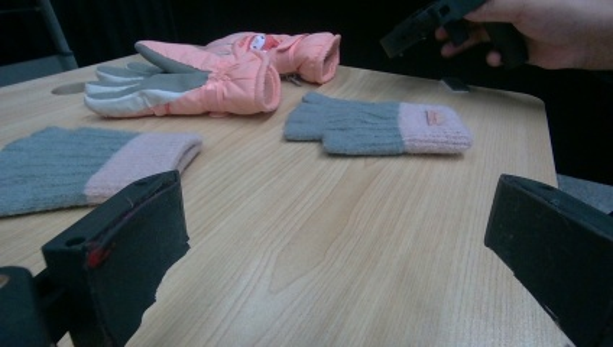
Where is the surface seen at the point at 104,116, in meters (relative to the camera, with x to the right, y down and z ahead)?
(-0.209, -0.060, 0.322)

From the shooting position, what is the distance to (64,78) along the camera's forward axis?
43.1cm

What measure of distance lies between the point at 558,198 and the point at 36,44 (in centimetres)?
186.0

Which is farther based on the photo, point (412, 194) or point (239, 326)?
point (412, 194)

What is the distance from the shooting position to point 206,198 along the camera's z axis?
8.31 inches

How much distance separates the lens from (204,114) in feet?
1.06

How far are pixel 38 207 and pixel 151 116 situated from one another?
0.486 feet

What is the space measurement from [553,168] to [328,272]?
0.675 feet

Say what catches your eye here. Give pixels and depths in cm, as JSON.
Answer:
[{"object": "thick ribbed cuff", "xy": [435, 126], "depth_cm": 26.9}]

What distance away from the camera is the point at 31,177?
0.712 feet

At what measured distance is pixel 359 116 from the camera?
29.6cm

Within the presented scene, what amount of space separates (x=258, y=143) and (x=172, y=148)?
0.07 m

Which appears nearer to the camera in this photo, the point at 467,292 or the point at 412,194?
the point at 467,292

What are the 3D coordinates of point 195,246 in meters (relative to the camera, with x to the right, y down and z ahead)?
(-0.062, 0.041, 0.175)

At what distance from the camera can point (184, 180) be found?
8.98 inches

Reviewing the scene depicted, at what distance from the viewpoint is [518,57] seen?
32.8 cm

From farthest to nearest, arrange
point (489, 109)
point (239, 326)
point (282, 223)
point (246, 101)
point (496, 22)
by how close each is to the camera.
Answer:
point (489, 109) → point (496, 22) → point (246, 101) → point (282, 223) → point (239, 326)

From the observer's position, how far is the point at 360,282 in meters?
0.15
